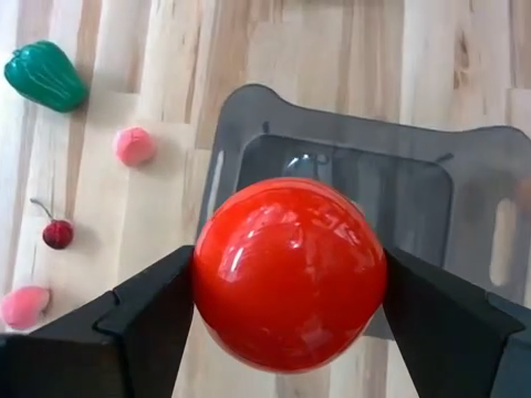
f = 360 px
Looking at the image, the tupperware is positioned relative to the ball in this vertical direction: up.
The side of the image the tupperware must move toward to reach the ball is the left.
the tupperware is the destination; in depth from the camera, the ball goes farther
